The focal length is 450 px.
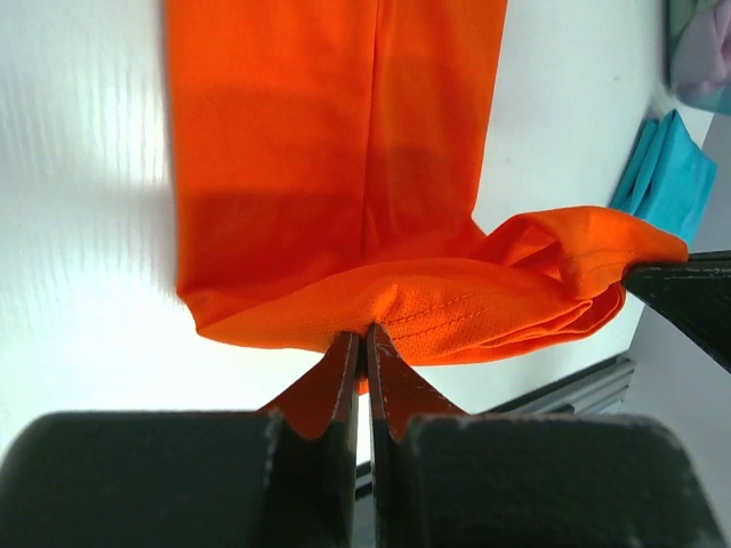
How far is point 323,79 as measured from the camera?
0.233 meters

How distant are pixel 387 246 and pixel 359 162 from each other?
5.5 centimetres

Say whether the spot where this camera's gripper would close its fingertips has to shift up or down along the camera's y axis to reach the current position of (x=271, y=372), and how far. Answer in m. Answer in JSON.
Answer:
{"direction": "down", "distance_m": 0.039}

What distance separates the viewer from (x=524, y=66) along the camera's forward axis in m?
0.331

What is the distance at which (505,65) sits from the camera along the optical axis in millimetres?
318

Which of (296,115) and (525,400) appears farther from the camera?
(525,400)

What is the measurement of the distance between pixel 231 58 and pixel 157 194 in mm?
72

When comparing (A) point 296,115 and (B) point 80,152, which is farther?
(A) point 296,115

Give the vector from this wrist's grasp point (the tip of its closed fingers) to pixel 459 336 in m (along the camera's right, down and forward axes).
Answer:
(0.038, 0.001, 0.011)

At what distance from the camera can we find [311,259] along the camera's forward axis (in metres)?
0.259

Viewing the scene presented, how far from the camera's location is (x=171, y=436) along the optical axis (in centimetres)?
3.3

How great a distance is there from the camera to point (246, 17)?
0.203m

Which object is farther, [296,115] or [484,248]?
[296,115]

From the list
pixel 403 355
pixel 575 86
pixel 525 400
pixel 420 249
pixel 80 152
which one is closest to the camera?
pixel 403 355

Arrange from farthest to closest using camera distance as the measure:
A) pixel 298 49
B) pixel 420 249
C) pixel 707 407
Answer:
1. pixel 707 407
2. pixel 420 249
3. pixel 298 49

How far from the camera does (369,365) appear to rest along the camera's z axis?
107 millimetres

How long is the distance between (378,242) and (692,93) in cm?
40.9

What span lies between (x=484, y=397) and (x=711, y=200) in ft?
1.564

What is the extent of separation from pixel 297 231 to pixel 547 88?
25.1cm

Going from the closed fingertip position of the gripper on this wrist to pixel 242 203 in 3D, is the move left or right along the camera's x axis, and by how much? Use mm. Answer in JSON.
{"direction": "left", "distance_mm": 57}

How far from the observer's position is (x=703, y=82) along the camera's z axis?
0.430m

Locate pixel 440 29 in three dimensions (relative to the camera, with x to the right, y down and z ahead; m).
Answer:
(0.050, -0.154, 0.264)

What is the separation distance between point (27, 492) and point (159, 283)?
21.2 centimetres

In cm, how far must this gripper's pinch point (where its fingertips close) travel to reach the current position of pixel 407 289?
2.4

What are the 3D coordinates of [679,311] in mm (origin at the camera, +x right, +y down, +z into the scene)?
(147, 11, 200)

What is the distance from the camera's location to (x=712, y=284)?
190 mm

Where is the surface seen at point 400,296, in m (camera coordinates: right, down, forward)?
(0.014, 0.003, 0.150)
